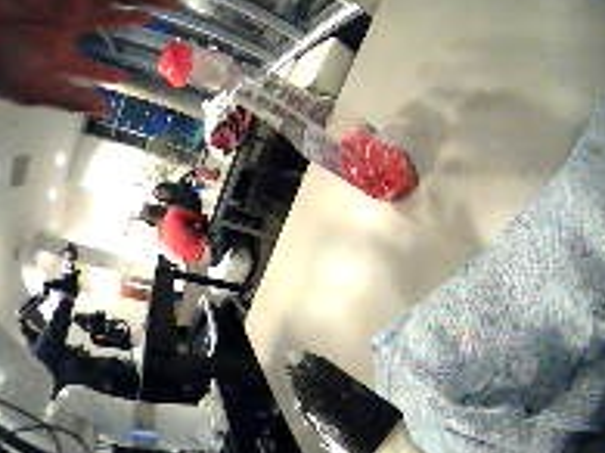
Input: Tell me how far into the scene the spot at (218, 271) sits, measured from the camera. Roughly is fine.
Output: 205 cm
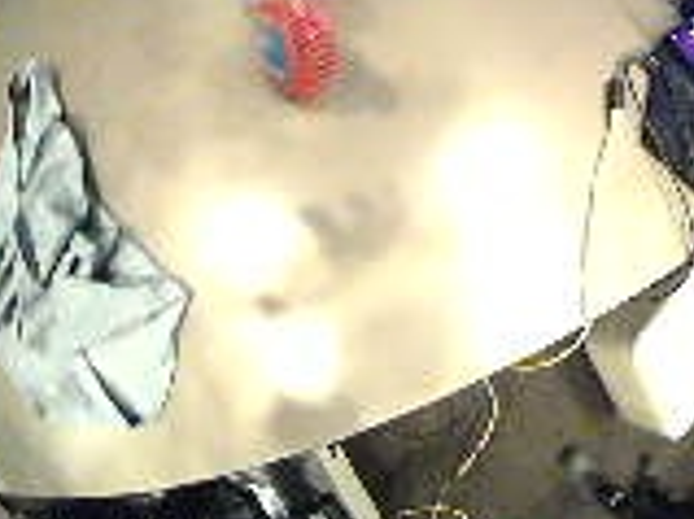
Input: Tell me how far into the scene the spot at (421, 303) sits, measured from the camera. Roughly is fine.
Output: 32 cm
